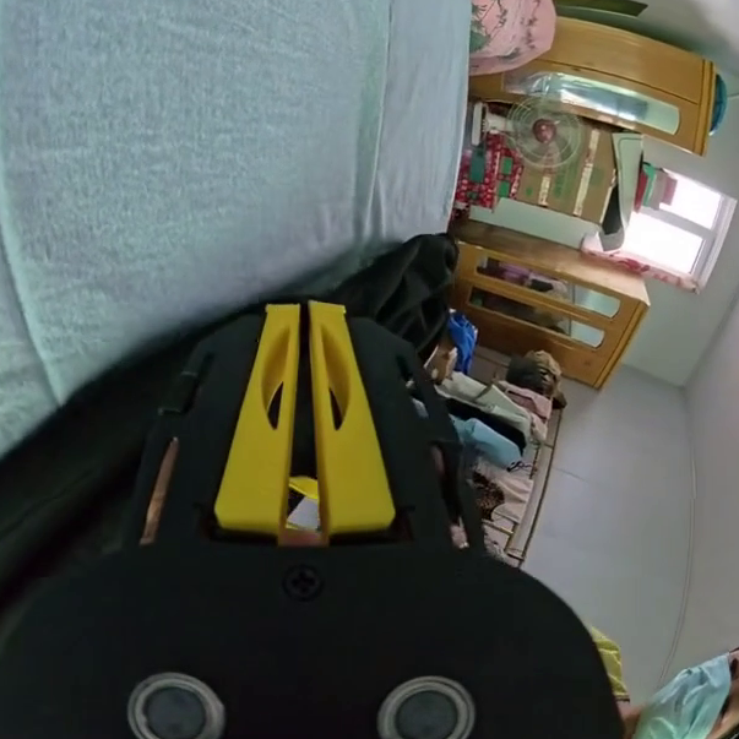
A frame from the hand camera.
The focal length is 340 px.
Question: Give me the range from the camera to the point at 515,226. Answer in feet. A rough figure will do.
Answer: Somewhere near 9 feet.

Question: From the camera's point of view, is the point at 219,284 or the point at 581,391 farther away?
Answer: That's the point at 581,391.

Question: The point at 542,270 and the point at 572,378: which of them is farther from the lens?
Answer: The point at 572,378 is the farther one.

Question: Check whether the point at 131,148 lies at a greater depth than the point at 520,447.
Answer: No.

